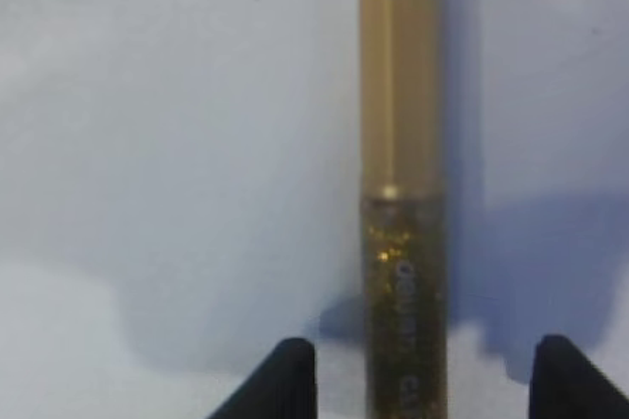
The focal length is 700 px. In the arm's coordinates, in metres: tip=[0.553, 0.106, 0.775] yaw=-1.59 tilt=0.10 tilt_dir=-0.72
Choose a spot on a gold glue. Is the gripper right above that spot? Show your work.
Gold glue: at (401, 310)
Where the gripper would land: (424, 384)
Gap right in the picture ~ -0.004 m
Gap up in the picture ~ 0.014 m
Picture right, in the arm's axes = (cos(yaw), sin(yaw)) = (cos(-1.59), sin(-1.59)) = (-0.019, -1.000)
Picture up, in the arm's axes = (-sin(yaw), cos(yaw)) = (1.000, -0.019)
Move = gap right * picture right + gap up * picture up = -0.004 * (-0.019, -1.000) + 0.014 * (1.000, -0.019) = (0.014, 0.004) m
Target = tip + move = (0.553, 0.106) + (0.014, 0.004) = (0.567, 0.110) m
Length of the move = sqrt(0.014**2 + 0.004**2) = 0.015 m
Lined up (within 0.02 m)? 0.015 < 0.02, so yes
